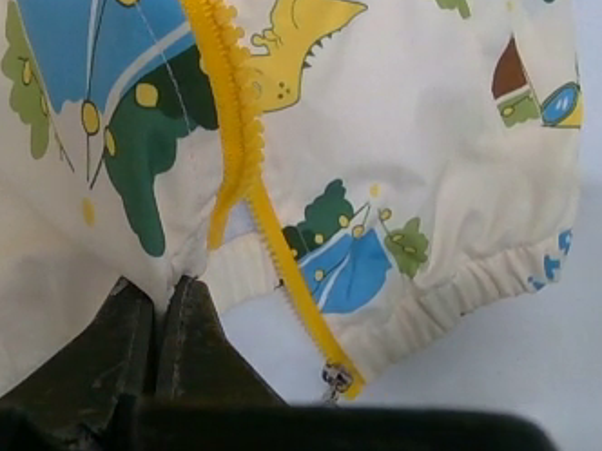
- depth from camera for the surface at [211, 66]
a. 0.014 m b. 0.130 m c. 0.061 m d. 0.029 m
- b.
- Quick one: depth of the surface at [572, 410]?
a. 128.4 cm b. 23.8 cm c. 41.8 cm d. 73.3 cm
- c.
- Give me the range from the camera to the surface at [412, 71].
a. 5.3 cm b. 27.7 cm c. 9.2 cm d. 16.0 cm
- b.
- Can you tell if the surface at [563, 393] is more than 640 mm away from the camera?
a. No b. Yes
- a.
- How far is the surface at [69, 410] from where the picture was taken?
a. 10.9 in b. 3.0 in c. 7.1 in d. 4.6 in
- b.
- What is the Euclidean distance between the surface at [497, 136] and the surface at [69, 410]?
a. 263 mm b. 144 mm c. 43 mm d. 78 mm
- a.
